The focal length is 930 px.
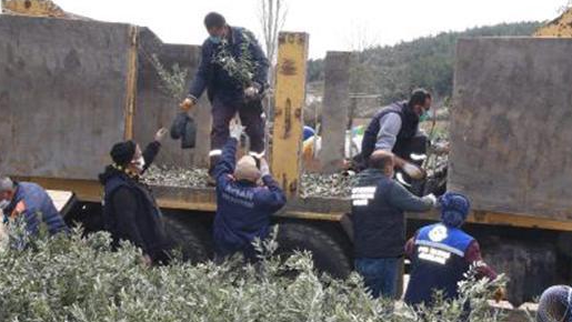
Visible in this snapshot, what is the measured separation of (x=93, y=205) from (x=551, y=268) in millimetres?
3958

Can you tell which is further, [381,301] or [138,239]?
[138,239]

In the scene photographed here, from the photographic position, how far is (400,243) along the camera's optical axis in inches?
267

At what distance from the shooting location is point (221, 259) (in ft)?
22.4

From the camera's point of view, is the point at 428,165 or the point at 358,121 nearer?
the point at 428,165

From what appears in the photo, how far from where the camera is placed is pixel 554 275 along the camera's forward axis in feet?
23.9

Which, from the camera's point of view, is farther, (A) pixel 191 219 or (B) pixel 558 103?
(A) pixel 191 219

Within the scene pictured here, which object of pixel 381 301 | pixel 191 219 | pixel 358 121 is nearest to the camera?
pixel 381 301

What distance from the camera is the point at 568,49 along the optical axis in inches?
267

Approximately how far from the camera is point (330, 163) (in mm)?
9861

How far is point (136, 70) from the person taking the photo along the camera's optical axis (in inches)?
323

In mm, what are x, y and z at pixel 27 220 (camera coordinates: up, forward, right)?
(-375, 5910, -1630)

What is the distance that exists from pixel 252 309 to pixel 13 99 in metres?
5.09

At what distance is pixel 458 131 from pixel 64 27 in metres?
3.38

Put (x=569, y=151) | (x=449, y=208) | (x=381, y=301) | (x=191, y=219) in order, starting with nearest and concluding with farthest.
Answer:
(x=381, y=301)
(x=449, y=208)
(x=569, y=151)
(x=191, y=219)

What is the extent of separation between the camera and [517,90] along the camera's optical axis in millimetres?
6910

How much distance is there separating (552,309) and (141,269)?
6.22ft

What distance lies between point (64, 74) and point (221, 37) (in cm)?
136

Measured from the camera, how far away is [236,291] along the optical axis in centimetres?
380

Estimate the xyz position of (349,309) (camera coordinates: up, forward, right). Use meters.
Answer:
(-0.58, 3.65, 0.25)

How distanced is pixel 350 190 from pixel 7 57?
3129 mm

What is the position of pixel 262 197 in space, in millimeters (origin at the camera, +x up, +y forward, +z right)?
(-256, 6615, -165)

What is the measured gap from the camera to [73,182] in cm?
814
